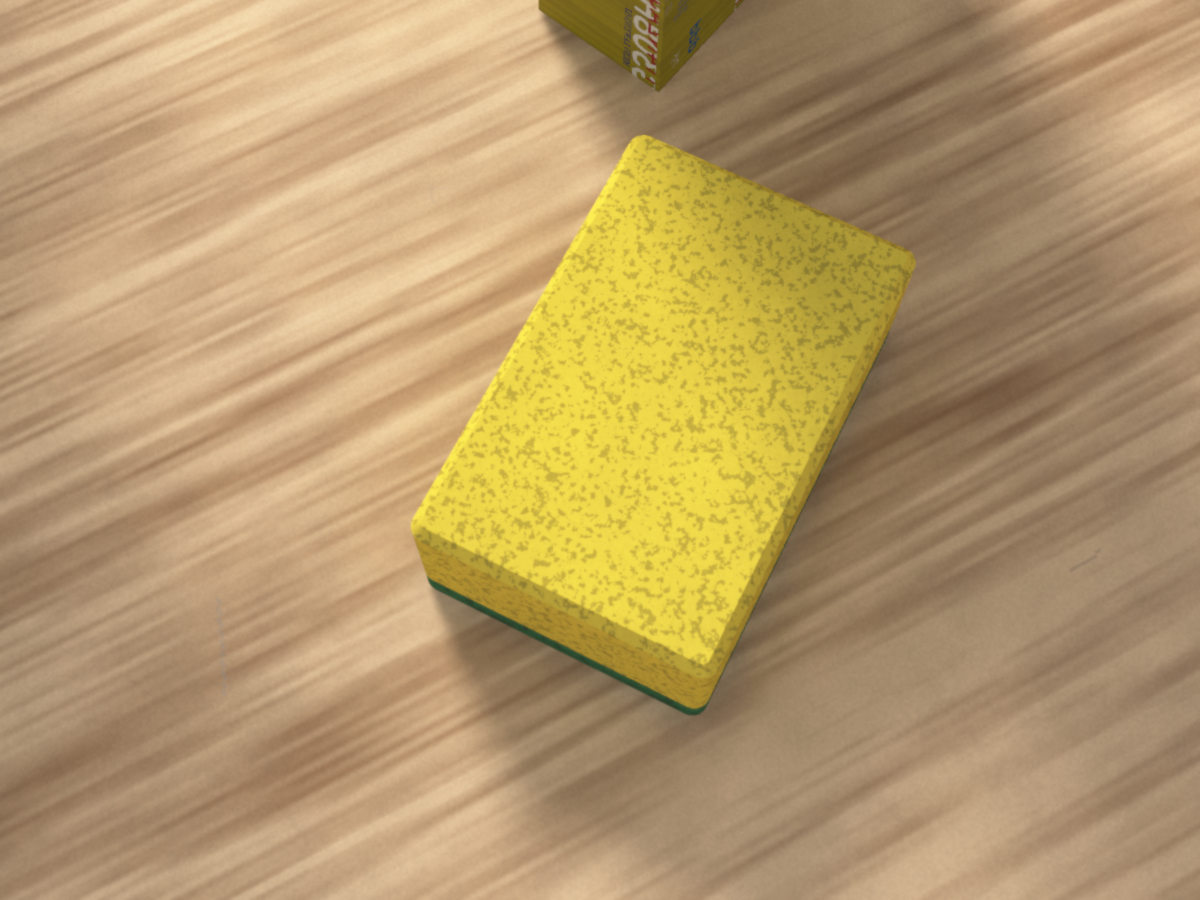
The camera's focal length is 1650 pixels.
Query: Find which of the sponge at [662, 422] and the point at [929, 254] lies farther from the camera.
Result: The point at [929, 254].
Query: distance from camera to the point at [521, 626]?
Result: Around 33.0 cm.
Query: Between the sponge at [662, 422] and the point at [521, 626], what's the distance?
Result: Around 5.2 cm.
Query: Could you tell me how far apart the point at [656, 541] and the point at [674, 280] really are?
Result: Around 5.4 cm.
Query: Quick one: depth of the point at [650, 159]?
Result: Around 33.2 cm.
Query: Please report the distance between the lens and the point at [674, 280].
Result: Around 32.3 cm.
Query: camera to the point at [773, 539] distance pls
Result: Around 30.5 cm.
